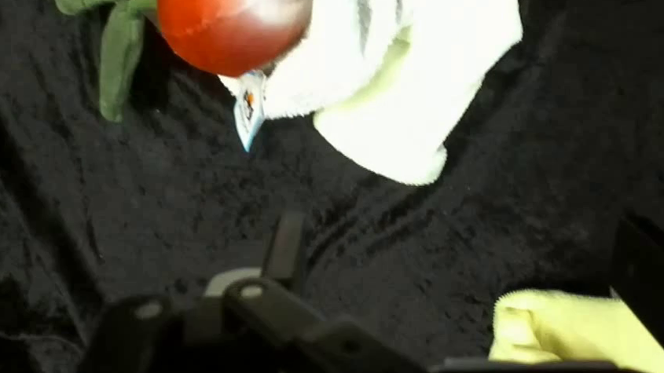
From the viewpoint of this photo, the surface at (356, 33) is 0.267 m away.
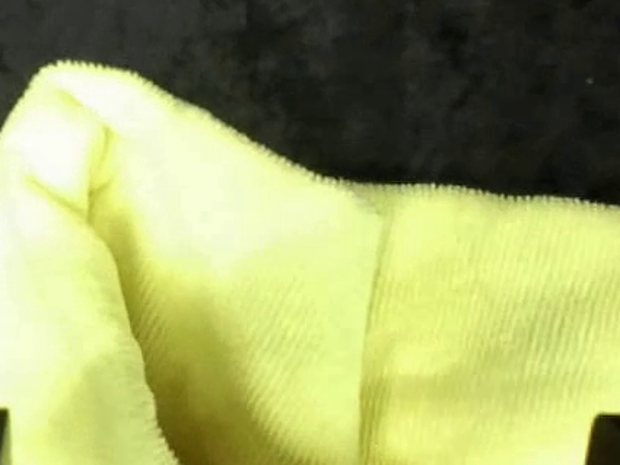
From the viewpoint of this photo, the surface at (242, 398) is 0.225 m away.
